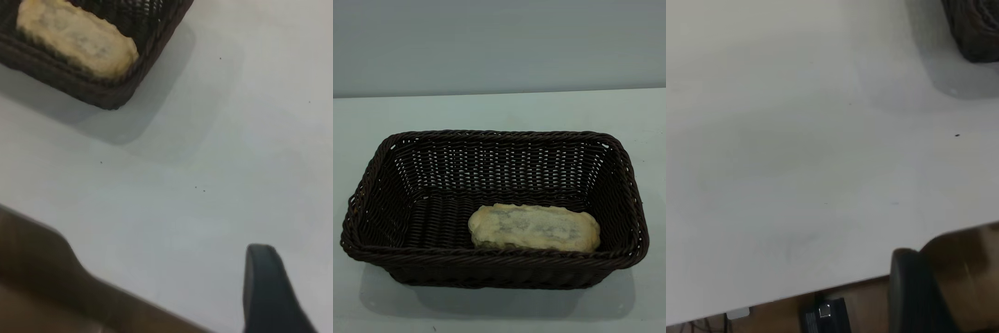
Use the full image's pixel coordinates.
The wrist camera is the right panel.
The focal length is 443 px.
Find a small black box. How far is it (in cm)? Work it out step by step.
Pixel: (827, 323)
Opposite edges: (800, 323), (848, 323)
Span in the image = 848 - 800 = 48 px
True span ≈ 12.0 cm
Distance = focal length · true span / span in the image = 443 · 12.0 / 48 = 110.8 cm
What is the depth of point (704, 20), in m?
0.47
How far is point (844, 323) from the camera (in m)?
1.09
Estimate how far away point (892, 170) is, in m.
0.43
